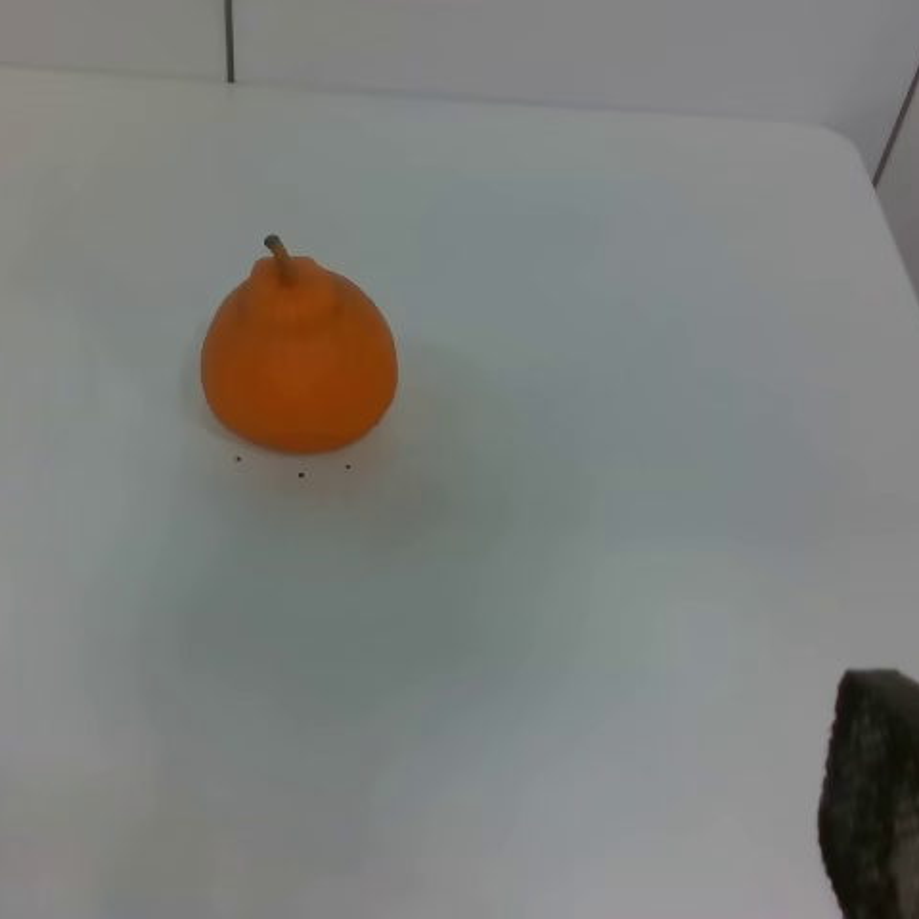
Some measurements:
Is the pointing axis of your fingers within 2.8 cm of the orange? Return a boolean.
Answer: False
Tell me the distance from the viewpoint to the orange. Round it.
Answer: Maybe 46 cm.
